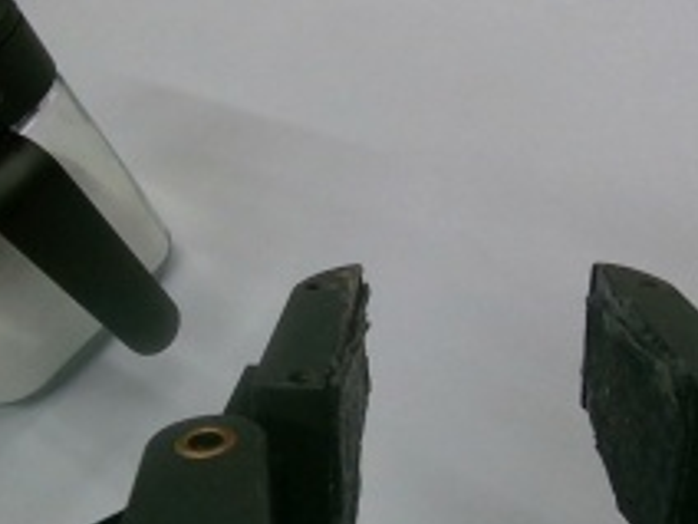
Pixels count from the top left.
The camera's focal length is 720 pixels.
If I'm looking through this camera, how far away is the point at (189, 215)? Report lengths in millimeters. Estimated at 239 mm.
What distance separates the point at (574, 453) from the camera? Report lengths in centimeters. Approximately 15.4 cm.
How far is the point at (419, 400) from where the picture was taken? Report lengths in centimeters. Looks like 17.3 cm.
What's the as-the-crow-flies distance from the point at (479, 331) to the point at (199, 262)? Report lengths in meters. Just about 0.092 m.
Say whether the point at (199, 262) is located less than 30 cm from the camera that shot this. yes
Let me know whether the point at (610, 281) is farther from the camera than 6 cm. yes
